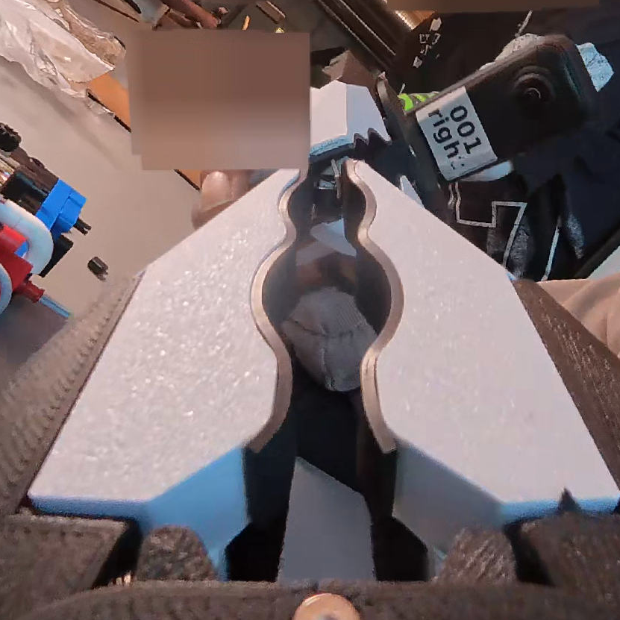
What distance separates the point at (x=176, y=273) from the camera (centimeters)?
Maybe 9.7 centimeters.
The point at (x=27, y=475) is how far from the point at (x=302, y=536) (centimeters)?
26.7 centimeters
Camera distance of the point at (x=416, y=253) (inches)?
The depth is 4.0 inches.
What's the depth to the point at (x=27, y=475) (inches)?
2.8 inches, roughly.
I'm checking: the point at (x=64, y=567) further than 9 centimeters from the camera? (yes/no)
no
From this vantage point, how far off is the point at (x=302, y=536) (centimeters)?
Estimated at 32.1 centimeters.
